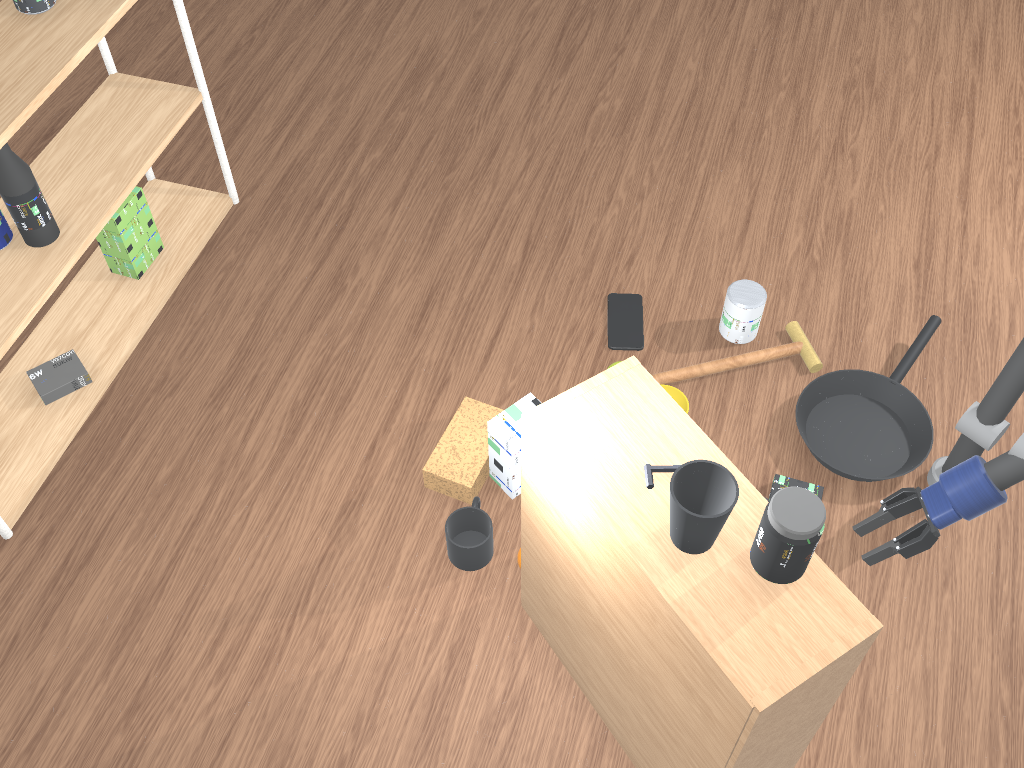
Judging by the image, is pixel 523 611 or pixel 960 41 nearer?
pixel 523 611

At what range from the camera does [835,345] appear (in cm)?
203.1

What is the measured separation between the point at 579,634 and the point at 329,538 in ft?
1.66

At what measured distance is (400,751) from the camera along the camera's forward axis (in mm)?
1560

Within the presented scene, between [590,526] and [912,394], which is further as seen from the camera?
[912,394]

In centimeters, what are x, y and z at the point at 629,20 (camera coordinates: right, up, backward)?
(30.1, 93.1, -269.6)

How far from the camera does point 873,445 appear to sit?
188.4cm

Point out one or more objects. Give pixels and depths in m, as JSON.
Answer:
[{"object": "mug", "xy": [469, 534], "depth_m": 1.778}, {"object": "phone", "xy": [625, 322], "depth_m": 2.060}]

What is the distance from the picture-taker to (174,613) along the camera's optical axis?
5.570ft

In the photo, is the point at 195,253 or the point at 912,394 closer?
the point at 912,394

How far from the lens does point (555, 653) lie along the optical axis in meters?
1.65

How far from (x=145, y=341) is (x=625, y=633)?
1.19m

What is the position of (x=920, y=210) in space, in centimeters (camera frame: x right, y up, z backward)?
(87.7, 37.2, -226.0)

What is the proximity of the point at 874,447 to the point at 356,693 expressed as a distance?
0.99 meters

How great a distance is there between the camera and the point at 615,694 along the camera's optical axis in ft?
4.82

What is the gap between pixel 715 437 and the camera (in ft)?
6.24

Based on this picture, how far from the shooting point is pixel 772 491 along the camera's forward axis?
1.80 meters

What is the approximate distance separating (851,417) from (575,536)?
0.82 meters
